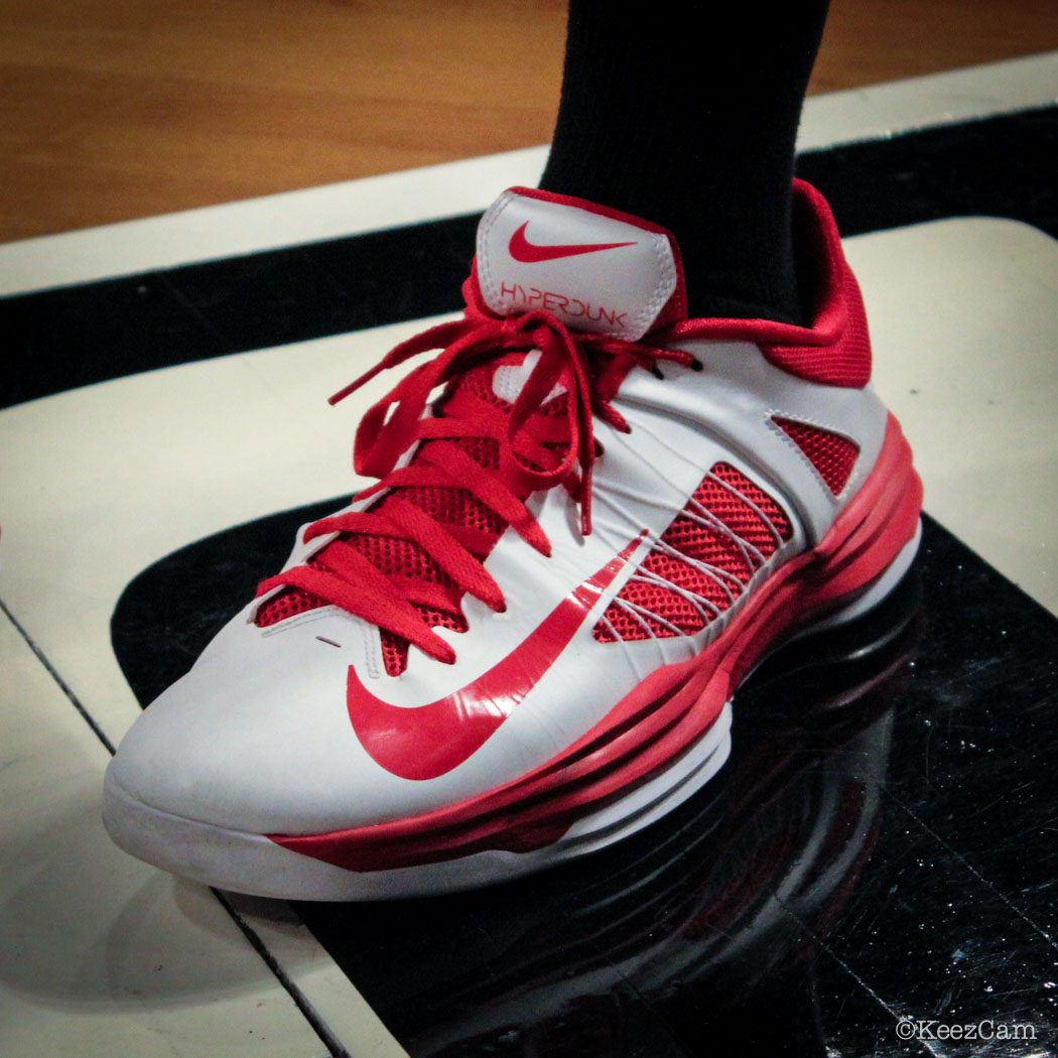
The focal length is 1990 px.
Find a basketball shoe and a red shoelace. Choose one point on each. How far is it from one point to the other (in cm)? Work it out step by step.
Basketball shoe: at (535, 576), depth ≈ 54.3 cm
Red shoelace: at (453, 467), depth ≈ 55.6 cm
Difference across the image ≈ 3.8 cm
Depth difference = 55.6 − 54.3 = 1.3 cm
Distance = √(difference across the image² + depth difference²) = √(3.8² + 1.3²) = 4.0 cm
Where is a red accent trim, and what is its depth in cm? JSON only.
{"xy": [656, 697], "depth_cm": 55.1}
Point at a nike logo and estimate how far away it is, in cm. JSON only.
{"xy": [475, 700], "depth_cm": 52.9}
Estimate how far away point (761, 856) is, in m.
0.56
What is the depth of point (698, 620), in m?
0.56
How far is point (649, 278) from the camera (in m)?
0.54
